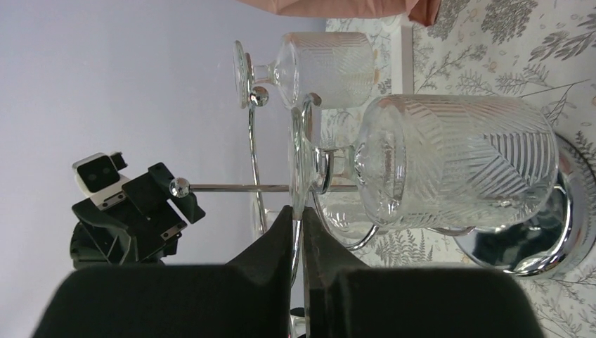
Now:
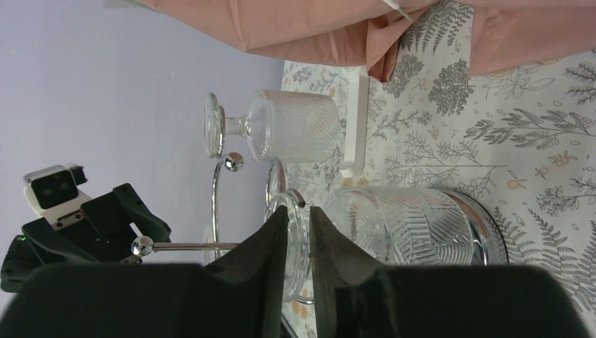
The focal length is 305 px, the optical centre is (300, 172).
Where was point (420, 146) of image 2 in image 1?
[476, 85]
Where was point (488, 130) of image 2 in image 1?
[561, 44]
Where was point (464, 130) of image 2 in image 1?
[529, 52]
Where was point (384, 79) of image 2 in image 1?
[428, 23]
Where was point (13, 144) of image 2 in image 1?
[92, 144]
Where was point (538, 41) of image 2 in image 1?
out of view
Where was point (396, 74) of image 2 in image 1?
[442, 14]
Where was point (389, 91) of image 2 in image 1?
[436, 35]
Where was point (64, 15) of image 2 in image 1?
[122, 24]
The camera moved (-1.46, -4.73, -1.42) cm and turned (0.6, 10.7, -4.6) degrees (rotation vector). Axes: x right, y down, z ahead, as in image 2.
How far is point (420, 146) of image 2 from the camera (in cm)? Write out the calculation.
Same point in image 1: (476, 85)
Lens distortion: small
Corrected for the turn = (476, 85) rotated by (-0.6, -10.7, 4.6) degrees = (412, 107)
Shift in y = 107 − 146 = -39 px
Pixels from centre = 107 − 172 = -65 px
Depth = (focal length × move down − pixels from centre × move ahead) / shift = (305 × (-4.73) − (-65) × (-1.42)) / (-39) = (-1442.65 − 92.3) / (-39) = -1534.95 / (-39) = 39.4 cm
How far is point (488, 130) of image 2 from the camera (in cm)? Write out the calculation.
Same point in image 1: (561, 44)
Lens distortion: small
Corrected for the turn = (561, 44) rotated by (-0.6, -10.7, 4.6) degrees = (482, 80)
Shift in y = 80 − 130 = -50 px
Pixels from centre = 80 − 172 = -92 px
Depth = (focal length × move down − pixels from centre × move ahead) / shift = (305 × (-4.73) − (-92) × (-1.42)) / (-50) = (-1442.65 − 130.64) / (-50) = -1573.29 / (-50) = 31.5 cm
